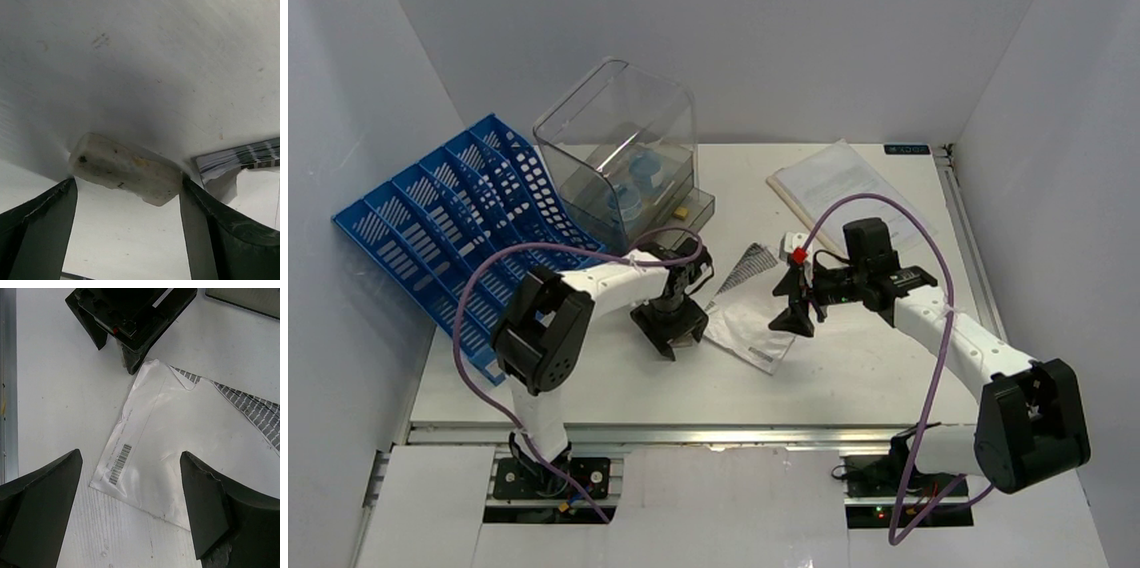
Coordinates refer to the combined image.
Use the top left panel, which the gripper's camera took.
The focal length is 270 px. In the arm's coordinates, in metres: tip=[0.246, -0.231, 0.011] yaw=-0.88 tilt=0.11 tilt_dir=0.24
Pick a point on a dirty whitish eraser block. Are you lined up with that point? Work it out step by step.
Dirty whitish eraser block: at (126, 168)
Going straight down, the gripper lands at: (126, 184)
Error right in the image ≈ 0.000 m
Error up in the image ≈ 0.023 m
Image right, in the arm's axes = (cos(yaw), sin(yaw)) = (cos(-0.88), sin(-0.88)) = (0.637, -0.771)
Image up, in the arm's axes = (-sin(yaw), cos(yaw)) = (0.771, 0.637)
Move = error right × image right + error up × image up = 0.000 × (0.637, -0.771) + 0.023 × (0.771, 0.637) = (0.018, 0.015) m
New position = tip + move = (0.246, -0.231) + (0.018, 0.015) = (0.264, -0.216) m
Distance to move = √(0.018² + 0.015²) = 0.023 m
Lined up (within 0.02 m)? 0.023 ≥ 0.02, so no
